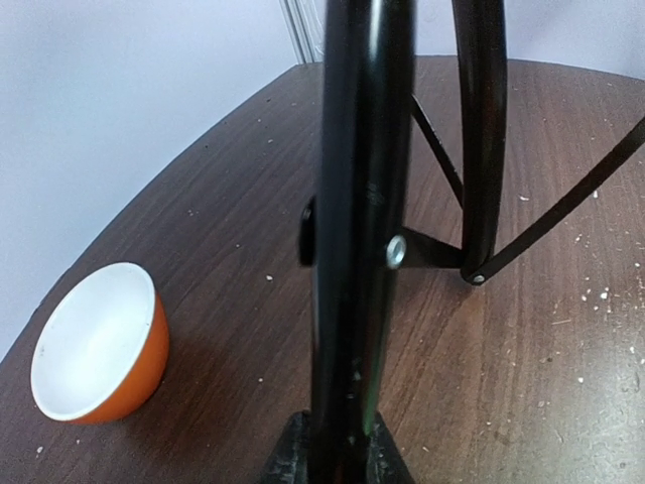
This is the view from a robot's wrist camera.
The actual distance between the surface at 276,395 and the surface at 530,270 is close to 17 centimetres.
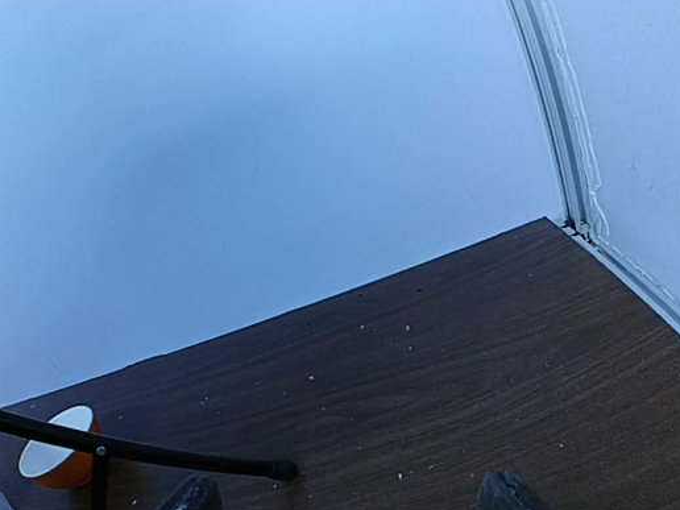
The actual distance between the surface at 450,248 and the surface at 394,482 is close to 35 centimetres.
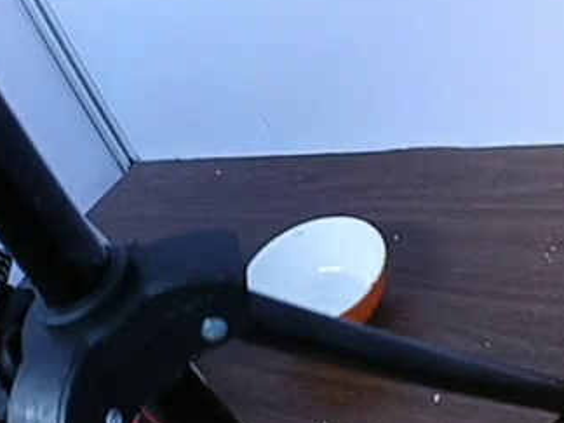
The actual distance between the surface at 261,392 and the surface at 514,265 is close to 22 centimetres.
